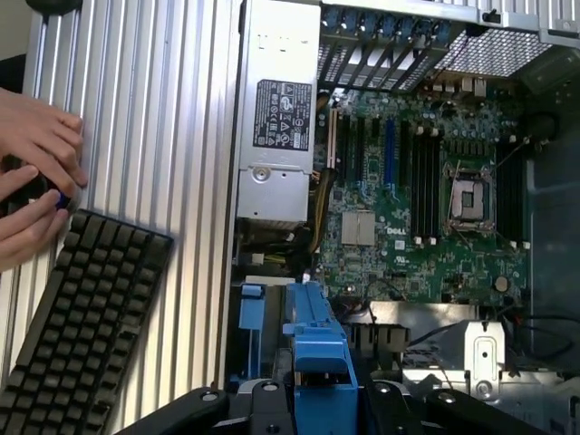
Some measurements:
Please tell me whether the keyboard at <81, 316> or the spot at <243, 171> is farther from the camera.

keyboard at <81, 316>

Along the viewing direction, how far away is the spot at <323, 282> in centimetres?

46.1

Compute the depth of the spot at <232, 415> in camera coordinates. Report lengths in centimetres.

9.4

